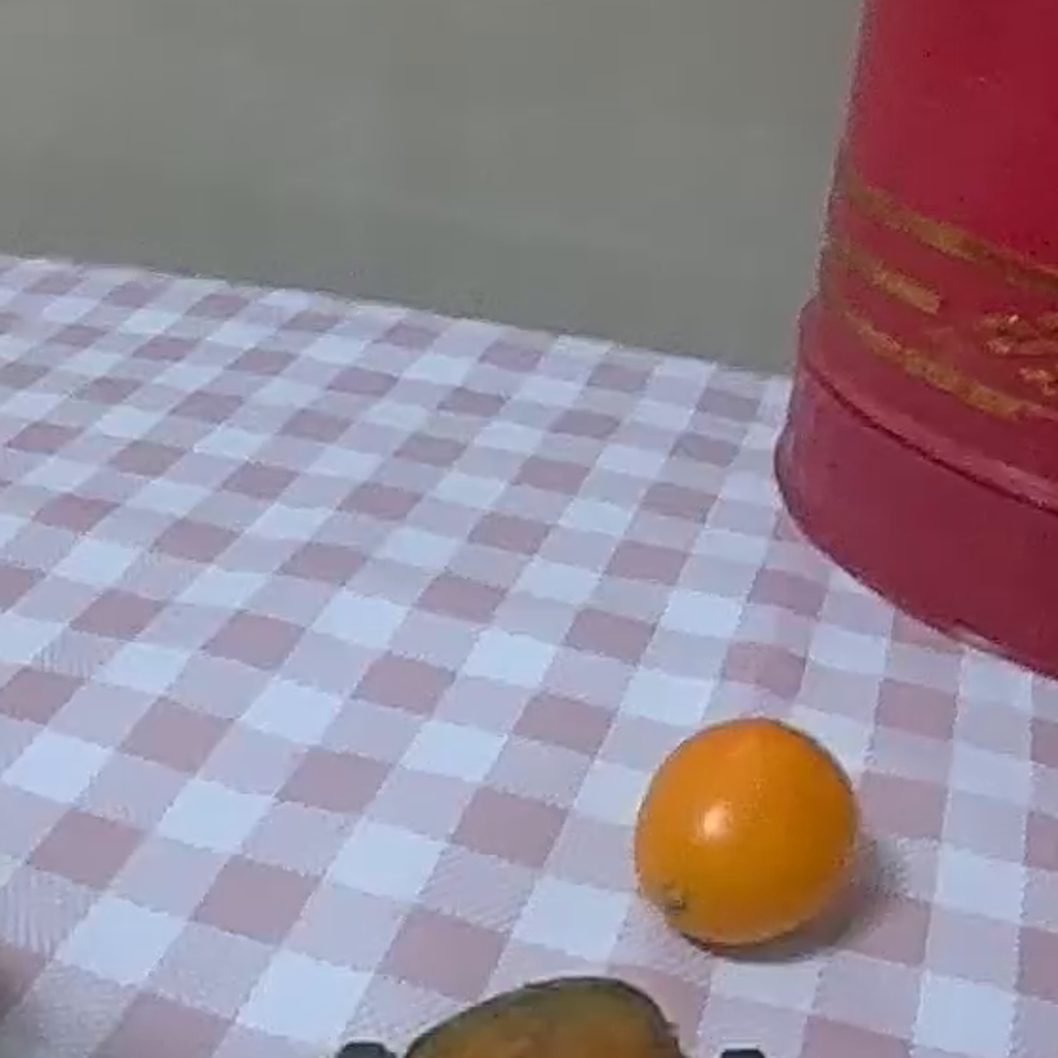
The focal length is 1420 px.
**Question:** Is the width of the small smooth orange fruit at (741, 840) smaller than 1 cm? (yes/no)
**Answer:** no

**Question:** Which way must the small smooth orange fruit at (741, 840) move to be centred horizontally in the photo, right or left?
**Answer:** left

